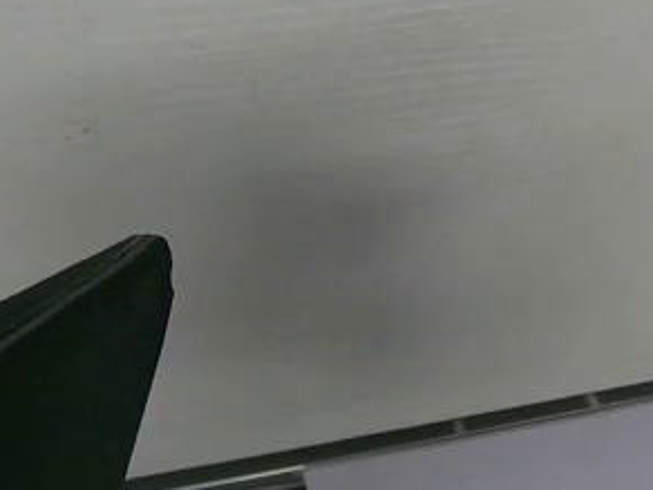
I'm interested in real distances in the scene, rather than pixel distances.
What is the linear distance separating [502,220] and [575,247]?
3.0cm

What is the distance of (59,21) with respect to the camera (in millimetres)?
273

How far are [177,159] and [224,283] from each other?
0.154ft

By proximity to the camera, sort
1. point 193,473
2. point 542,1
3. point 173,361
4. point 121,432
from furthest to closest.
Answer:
point 193,473 → point 173,361 → point 542,1 → point 121,432

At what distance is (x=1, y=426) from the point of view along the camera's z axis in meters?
0.103

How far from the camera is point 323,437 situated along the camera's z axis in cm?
34.1

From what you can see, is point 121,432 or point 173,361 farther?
point 173,361

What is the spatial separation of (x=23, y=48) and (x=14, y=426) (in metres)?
0.196

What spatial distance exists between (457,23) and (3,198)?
0.513ft

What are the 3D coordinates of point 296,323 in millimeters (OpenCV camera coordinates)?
(-10, 27, 319)

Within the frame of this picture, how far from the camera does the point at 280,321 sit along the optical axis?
0.319 meters

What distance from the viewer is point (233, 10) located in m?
0.272

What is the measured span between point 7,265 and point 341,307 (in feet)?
0.366

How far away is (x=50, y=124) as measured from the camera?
0.286 metres

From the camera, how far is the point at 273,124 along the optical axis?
28.8 cm

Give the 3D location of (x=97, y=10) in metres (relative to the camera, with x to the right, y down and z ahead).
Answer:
(-0.069, -0.071, 0.271)

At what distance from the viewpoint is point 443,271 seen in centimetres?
31.2

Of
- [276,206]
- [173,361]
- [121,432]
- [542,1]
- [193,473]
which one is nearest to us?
[121,432]

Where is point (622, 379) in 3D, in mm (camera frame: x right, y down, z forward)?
(115, 52, 335)

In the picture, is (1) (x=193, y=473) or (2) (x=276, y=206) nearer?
(2) (x=276, y=206)

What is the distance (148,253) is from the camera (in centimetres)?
15.0
